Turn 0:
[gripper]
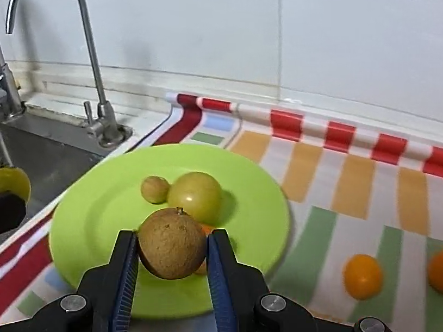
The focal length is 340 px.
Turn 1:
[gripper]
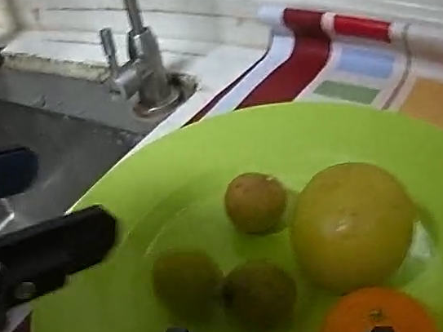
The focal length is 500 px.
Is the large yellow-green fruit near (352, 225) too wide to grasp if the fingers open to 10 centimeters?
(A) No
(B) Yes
A
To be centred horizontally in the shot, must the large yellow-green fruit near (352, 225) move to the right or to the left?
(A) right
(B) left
B
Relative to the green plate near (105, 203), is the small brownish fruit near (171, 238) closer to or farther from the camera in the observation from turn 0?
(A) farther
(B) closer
B
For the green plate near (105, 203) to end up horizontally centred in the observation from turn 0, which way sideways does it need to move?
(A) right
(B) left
A
